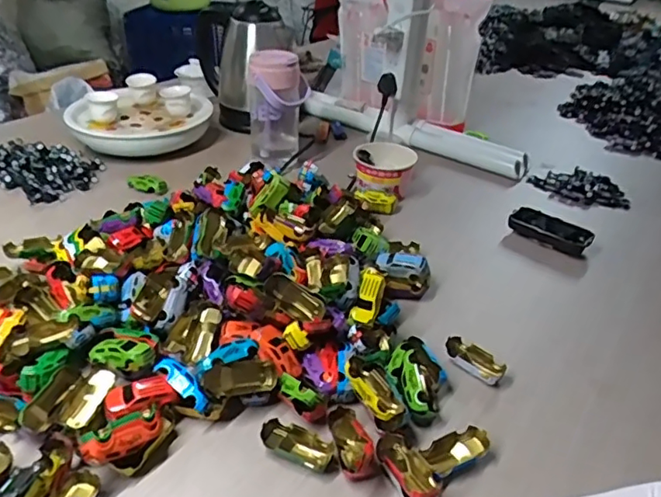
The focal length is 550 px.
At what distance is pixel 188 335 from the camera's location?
56.4 cm

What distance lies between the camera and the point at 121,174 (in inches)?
35.39

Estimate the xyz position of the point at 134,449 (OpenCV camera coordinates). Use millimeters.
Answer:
(-157, 161, 445)

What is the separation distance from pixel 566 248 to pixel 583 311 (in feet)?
0.265

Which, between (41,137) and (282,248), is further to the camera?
(41,137)

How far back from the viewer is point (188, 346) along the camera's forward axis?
0.562 meters

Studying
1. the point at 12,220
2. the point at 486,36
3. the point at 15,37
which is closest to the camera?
the point at 12,220

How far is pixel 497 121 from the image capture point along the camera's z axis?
101.6 centimetres

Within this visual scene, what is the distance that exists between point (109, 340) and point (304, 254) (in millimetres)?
225

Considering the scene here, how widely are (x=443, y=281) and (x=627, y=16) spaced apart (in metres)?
0.723

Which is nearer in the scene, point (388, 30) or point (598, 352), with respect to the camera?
point (598, 352)

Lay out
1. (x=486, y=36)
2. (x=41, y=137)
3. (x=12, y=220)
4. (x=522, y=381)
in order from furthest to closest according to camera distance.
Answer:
(x=486, y=36), (x=41, y=137), (x=12, y=220), (x=522, y=381)

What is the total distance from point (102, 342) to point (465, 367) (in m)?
0.361

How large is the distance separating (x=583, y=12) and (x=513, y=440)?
0.806 m

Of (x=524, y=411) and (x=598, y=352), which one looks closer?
(x=524, y=411)

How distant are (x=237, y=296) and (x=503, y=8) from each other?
98.7 centimetres

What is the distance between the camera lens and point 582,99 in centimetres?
95.2

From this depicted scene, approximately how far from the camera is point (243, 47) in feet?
3.344

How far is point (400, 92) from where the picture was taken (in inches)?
36.58

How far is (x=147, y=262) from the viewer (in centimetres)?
63.0

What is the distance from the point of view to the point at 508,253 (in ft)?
2.404

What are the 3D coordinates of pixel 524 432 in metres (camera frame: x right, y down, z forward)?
(0.176, 0.166, 0.502)

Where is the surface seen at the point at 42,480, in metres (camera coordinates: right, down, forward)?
(-0.217, 0.174, 0.417)
